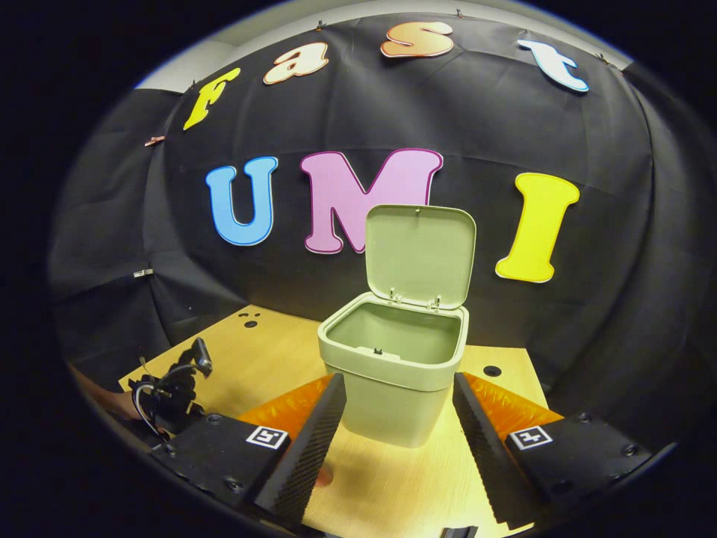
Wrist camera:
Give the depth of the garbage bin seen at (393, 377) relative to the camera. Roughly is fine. 27 cm
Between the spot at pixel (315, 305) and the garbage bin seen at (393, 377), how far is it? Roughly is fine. 54 cm
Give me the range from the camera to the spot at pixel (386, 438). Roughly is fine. 35 cm
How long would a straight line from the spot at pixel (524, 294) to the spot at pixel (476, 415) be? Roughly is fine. 56 cm
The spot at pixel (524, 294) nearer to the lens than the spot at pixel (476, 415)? No
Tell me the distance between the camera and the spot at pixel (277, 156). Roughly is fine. 56 cm
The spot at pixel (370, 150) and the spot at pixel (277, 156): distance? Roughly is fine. 26 cm
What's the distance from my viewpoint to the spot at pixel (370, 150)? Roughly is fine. 49 cm
